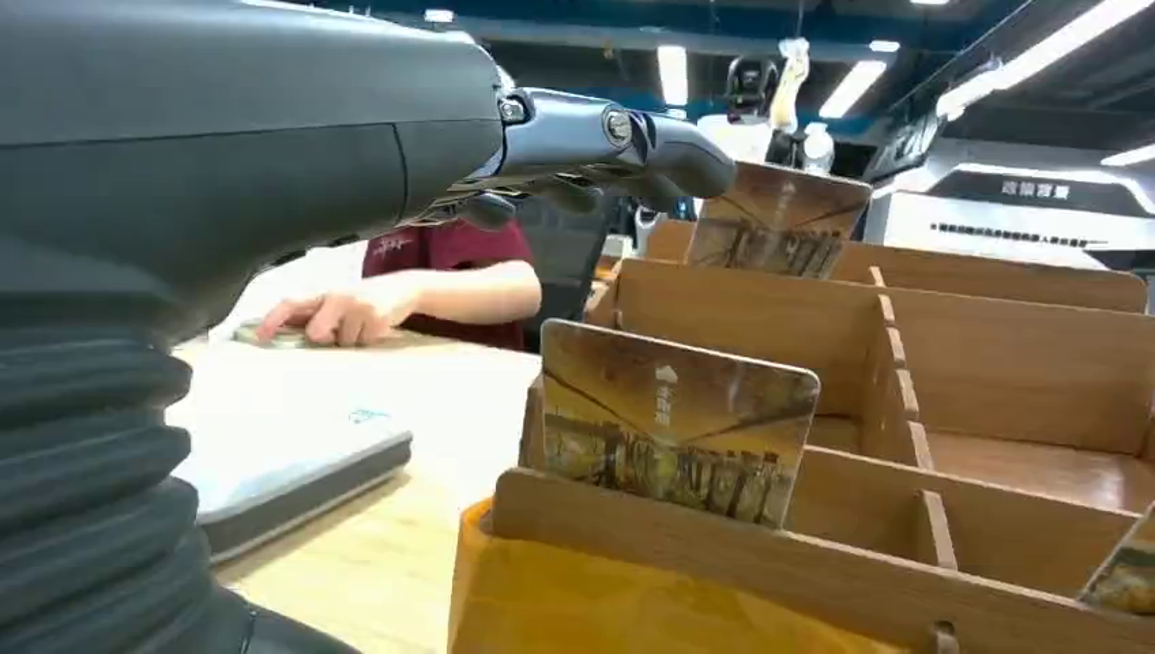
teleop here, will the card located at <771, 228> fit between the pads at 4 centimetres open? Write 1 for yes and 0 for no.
0
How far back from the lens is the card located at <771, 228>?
About 23.1 centimetres.
